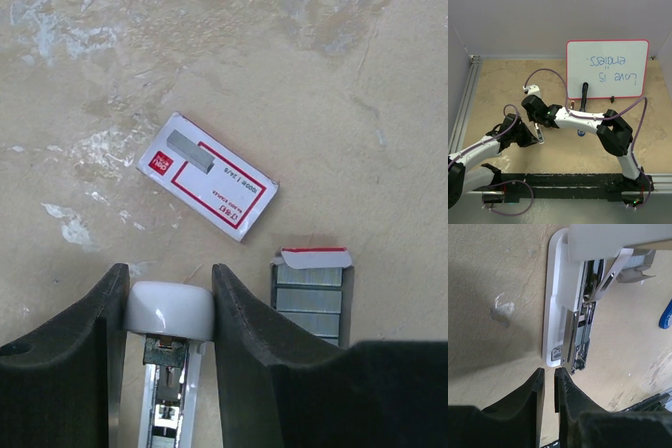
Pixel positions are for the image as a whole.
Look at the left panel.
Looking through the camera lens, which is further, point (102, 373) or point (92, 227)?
point (92, 227)

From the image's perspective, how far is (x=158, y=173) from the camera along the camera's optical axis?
213 mm

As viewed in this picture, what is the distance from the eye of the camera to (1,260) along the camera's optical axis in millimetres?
225

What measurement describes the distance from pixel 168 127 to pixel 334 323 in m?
0.137

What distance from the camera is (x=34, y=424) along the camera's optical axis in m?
0.053

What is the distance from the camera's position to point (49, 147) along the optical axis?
0.226 m

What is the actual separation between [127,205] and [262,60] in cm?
11.1

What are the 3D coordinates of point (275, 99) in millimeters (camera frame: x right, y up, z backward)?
(28, 69, -231)

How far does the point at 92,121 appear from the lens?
0.227m

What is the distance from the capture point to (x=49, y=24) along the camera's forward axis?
227mm

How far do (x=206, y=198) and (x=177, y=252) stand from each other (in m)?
0.037

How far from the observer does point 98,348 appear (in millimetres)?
83

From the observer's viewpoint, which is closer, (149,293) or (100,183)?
(149,293)

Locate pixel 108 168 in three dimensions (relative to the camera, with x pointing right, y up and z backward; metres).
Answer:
(-0.066, 0.032, -0.228)

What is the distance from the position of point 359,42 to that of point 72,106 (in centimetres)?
16.5

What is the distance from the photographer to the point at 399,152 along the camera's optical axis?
234 mm

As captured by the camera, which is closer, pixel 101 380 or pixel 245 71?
pixel 101 380
